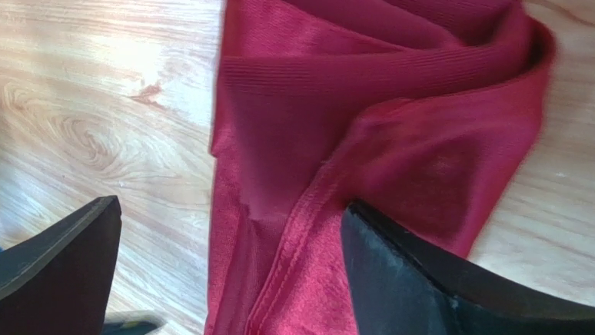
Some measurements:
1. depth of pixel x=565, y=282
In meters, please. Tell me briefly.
Pixel x=565, y=282 has a depth from the camera of 0.14 m.
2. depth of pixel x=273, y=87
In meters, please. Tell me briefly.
Pixel x=273, y=87 has a depth from the camera of 0.12 m.
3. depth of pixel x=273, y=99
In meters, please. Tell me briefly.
Pixel x=273, y=99 has a depth from the camera of 0.13 m.
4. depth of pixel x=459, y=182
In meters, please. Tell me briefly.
Pixel x=459, y=182 has a depth from the camera of 0.14 m.
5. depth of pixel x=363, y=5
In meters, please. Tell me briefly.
Pixel x=363, y=5 has a depth from the camera of 0.13 m.
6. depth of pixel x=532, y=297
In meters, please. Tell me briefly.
Pixel x=532, y=297 has a depth from the camera of 0.08 m.
